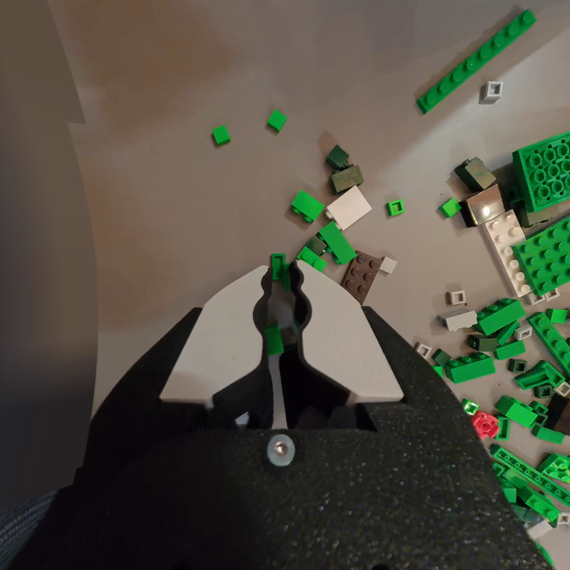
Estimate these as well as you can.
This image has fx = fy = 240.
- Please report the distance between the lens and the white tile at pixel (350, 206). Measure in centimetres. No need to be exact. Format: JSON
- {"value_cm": 13}
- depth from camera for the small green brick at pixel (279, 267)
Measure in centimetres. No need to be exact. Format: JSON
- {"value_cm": 15}
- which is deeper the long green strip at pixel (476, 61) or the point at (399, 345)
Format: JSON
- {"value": "long green strip at pixel (476, 61)"}
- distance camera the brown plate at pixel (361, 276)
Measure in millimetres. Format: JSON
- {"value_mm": 141}
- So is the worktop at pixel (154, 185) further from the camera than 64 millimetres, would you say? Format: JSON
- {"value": true}
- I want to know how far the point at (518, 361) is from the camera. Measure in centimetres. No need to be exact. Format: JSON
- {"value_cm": 14}
